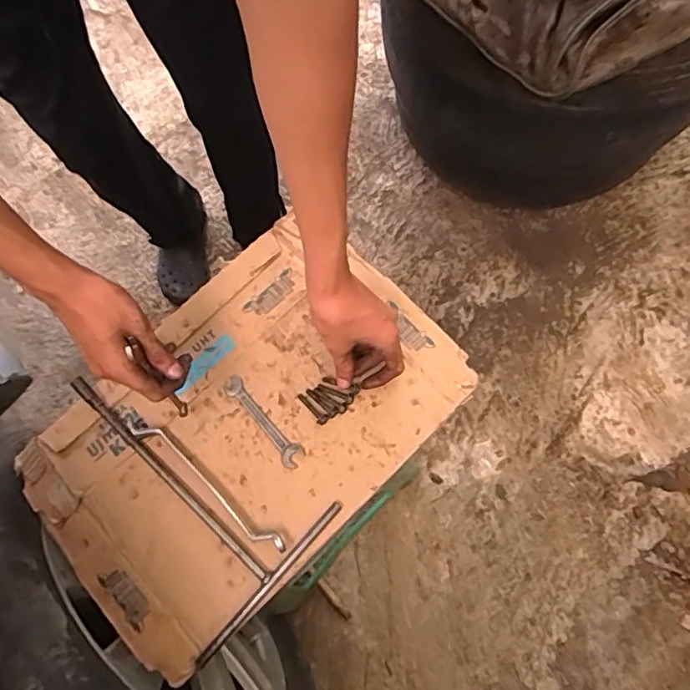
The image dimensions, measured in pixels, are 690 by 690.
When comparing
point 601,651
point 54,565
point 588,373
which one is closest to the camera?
point 54,565

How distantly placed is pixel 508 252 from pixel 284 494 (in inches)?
28.89

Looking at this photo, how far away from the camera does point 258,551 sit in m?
0.552

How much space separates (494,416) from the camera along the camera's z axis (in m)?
1.040

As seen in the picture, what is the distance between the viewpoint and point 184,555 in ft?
1.835

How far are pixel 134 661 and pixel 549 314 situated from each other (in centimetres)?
87.4

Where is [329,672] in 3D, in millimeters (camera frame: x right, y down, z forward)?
(-26, 545, 936)

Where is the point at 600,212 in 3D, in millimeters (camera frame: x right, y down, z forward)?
(501, -260, 1102)

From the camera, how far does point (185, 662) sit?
529 mm

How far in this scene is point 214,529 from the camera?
1.840ft

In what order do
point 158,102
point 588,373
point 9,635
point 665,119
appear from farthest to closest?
point 158,102 > point 588,373 > point 665,119 > point 9,635

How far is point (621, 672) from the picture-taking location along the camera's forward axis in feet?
2.885

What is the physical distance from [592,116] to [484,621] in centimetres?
79.1

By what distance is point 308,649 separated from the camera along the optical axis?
95.0 centimetres

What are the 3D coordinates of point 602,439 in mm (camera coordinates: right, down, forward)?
(460, 169, 1002)

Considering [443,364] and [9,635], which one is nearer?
[9,635]

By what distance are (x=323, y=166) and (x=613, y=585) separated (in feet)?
2.838

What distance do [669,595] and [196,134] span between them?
1248 mm

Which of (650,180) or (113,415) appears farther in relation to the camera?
(650,180)

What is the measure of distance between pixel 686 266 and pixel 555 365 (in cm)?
31.8

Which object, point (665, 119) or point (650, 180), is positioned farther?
point (650, 180)

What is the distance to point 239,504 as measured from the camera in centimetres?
56.3

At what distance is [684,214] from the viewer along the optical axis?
1.082 meters
